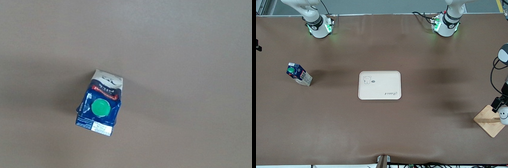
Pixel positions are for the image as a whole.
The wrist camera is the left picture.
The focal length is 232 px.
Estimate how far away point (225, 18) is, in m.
0.57
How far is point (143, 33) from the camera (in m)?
0.59
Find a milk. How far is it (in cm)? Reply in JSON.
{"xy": [99, 106], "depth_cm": 42.7}
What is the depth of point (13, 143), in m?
0.69
